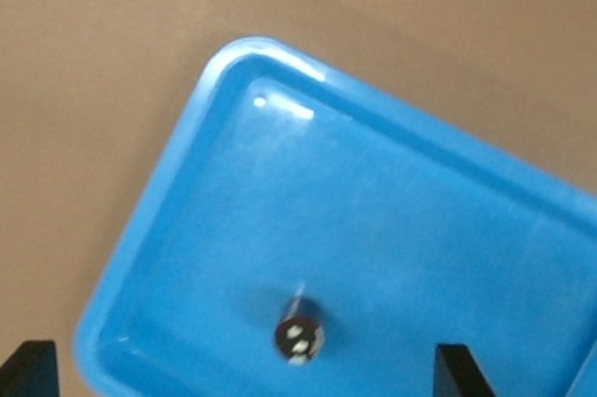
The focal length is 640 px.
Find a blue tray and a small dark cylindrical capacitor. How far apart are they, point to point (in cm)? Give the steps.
Blue tray: at (300, 180), depth ≈ 43.6 cm
Small dark cylindrical capacitor: at (300, 331), depth ≈ 39.1 cm
Gap in the image plane ≈ 9.0 cm
Depth gap = 43.6 - 39.1 = 4.5 cm
Total distance = √(gap in the image plane² + depth gap²) = √(9.0² + 4.5²) = 10.1 cm
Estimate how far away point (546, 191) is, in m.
0.392
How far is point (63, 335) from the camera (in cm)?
45.5
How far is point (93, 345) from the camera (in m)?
0.423
